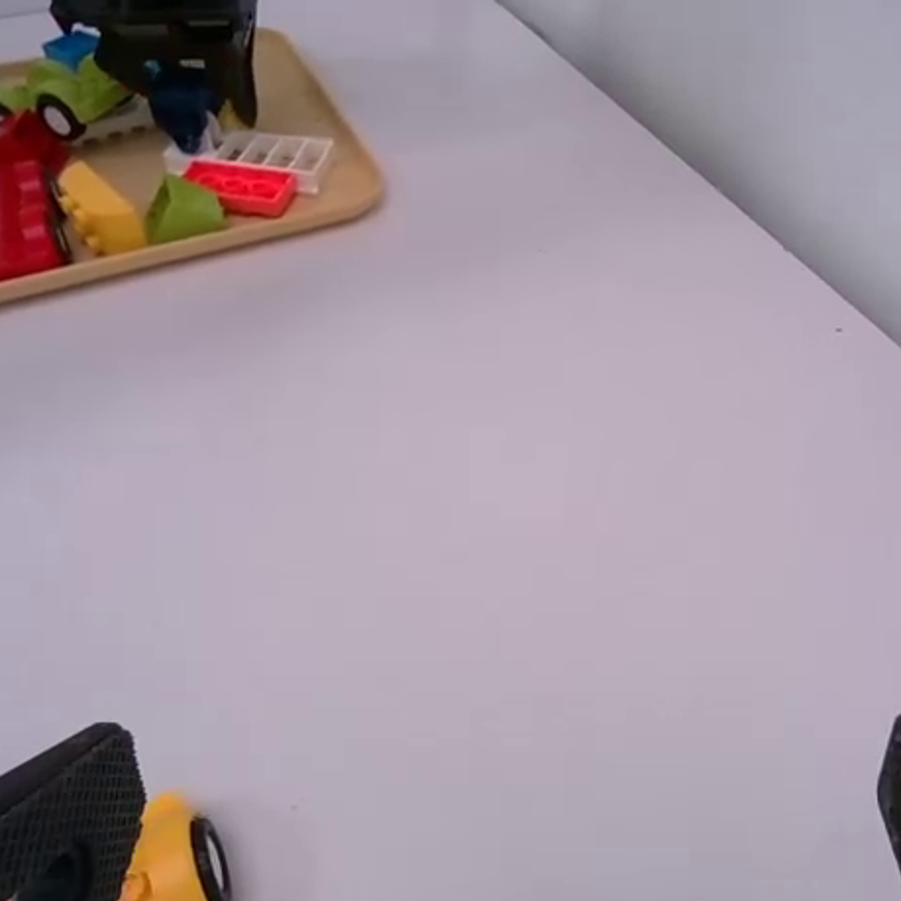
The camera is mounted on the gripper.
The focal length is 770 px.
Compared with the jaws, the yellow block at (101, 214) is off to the left.
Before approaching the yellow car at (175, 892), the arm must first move 9.0 centimeters to the left and 11.8 centimeters down.
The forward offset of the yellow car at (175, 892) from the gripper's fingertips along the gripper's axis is 6.7 centimeters.
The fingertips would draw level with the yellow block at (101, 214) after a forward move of 35.0 centimeters.
